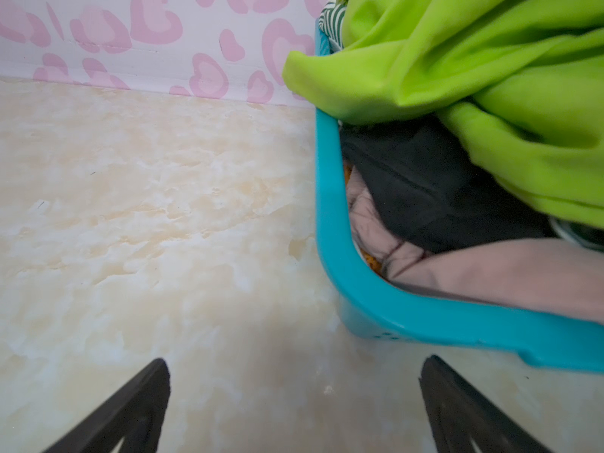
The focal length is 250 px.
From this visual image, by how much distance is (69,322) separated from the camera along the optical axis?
0.16 m

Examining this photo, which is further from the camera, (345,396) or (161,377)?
(345,396)

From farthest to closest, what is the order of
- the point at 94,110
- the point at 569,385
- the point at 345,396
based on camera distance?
the point at 94,110, the point at 569,385, the point at 345,396

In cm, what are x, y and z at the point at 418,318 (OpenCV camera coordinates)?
(3.5, 2.6, 7.8)

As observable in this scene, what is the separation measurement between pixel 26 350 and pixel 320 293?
18.5 cm

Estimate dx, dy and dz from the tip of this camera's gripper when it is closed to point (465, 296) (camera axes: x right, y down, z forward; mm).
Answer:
(64, -27, 0)

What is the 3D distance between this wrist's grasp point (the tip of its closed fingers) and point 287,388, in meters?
0.07

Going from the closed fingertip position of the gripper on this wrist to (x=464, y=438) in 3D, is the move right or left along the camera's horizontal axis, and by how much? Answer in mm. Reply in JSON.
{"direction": "right", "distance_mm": 53}

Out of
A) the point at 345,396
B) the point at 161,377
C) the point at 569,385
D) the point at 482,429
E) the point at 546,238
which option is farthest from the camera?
the point at 569,385

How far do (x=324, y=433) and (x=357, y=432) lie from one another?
0.02m

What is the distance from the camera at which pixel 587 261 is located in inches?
3.43

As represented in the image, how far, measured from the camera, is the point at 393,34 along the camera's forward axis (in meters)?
0.12

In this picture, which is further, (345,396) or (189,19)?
(189,19)

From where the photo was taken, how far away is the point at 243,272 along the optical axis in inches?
7.70

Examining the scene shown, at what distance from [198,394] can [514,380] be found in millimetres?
203

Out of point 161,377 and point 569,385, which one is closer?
point 161,377

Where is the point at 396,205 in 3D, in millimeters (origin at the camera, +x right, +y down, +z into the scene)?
(42, -8, 113)

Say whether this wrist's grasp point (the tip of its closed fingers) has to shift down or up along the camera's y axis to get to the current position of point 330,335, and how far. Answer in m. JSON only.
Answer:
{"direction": "down", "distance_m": 0.019}

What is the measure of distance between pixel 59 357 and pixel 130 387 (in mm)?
117

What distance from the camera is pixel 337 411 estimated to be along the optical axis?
148 millimetres

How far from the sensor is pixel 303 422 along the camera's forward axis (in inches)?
5.63

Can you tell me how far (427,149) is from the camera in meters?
0.13

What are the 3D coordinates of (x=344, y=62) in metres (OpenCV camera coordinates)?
(0.019, -0.072, 0.119)

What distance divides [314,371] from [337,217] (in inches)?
4.23

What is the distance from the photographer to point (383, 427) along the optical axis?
14.7 centimetres

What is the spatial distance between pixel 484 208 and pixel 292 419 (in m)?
0.14

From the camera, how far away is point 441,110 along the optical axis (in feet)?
0.40
